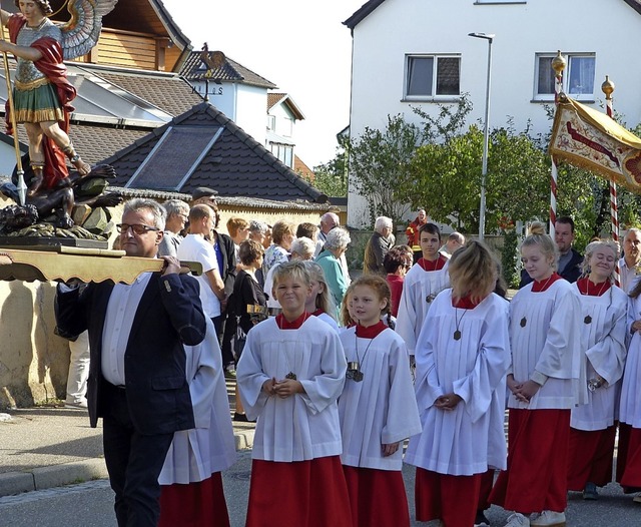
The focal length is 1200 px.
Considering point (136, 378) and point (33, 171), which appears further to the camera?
point (33, 171)

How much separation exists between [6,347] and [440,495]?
16.3 ft

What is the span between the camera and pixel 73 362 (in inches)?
431

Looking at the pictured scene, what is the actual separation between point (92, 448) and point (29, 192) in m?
2.90

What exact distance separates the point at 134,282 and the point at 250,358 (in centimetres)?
96

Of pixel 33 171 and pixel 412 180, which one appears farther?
pixel 412 180

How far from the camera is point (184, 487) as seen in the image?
254 inches

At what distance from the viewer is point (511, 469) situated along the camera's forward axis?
298 inches

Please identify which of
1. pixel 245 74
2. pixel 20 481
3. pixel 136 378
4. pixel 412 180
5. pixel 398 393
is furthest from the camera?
pixel 245 74

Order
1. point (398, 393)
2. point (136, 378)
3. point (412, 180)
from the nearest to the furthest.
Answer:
1. point (136, 378)
2. point (398, 393)
3. point (412, 180)

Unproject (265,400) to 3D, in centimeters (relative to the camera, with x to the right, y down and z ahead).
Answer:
(-29, 73, 638)

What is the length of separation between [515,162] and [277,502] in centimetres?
2857

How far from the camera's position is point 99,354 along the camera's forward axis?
5.70m

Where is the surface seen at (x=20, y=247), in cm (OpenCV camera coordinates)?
(-148, -8, 593)

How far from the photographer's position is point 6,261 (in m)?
5.18

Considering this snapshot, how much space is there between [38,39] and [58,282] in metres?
1.59

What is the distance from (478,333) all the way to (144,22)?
24.5 meters

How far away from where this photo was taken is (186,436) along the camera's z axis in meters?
6.37

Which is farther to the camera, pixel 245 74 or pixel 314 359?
pixel 245 74

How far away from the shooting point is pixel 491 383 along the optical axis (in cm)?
712

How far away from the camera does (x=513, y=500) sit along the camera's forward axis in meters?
7.49

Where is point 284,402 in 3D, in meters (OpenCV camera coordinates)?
(-0.19, 0.73, 6.35)

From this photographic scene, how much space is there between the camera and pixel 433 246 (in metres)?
10.6
